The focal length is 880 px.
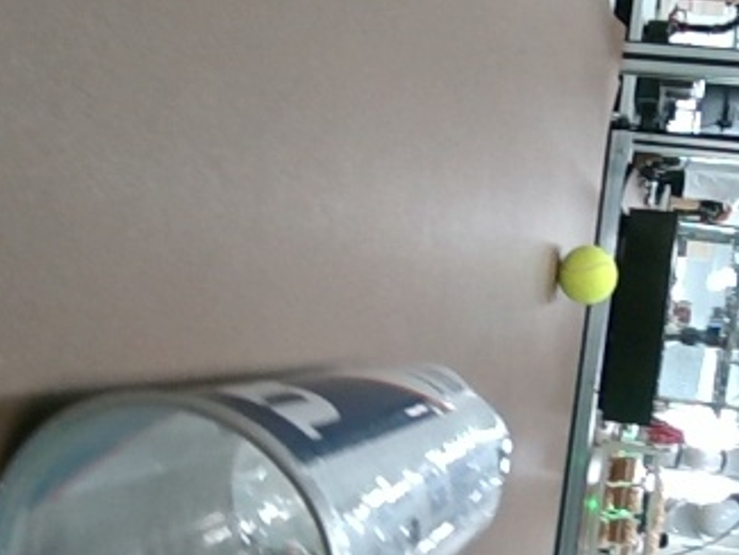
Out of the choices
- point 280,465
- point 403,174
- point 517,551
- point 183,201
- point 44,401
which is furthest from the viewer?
point 517,551

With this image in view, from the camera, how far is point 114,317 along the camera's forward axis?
213 mm

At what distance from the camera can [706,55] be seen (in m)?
1.330

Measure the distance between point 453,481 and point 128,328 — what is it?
101mm

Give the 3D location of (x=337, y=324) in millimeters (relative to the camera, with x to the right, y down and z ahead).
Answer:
(-11, 19, 349)

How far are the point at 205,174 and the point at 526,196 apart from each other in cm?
50.9

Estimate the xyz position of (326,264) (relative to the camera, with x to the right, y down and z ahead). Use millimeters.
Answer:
(-15, -4, 333)

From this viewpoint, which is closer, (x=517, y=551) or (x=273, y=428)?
(x=273, y=428)

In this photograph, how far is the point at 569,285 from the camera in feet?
3.255

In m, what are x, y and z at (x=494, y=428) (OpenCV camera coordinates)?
(0.047, 0.057, 0.325)

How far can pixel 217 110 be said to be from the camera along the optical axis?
0.813ft

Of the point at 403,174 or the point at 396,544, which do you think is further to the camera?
the point at 403,174

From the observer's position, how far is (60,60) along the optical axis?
0.621 ft

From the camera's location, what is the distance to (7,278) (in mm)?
180

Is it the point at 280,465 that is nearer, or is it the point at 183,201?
the point at 280,465

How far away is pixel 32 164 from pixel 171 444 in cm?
8.6

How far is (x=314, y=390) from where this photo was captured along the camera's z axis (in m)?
0.227

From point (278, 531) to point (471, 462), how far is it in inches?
2.59

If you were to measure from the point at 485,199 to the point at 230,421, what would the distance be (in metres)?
0.426

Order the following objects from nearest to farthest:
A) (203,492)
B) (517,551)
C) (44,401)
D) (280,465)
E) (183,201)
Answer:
1. (280,465)
2. (44,401)
3. (183,201)
4. (203,492)
5. (517,551)

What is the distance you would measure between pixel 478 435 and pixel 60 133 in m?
0.169

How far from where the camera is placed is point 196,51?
23.6 centimetres

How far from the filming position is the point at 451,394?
305 mm
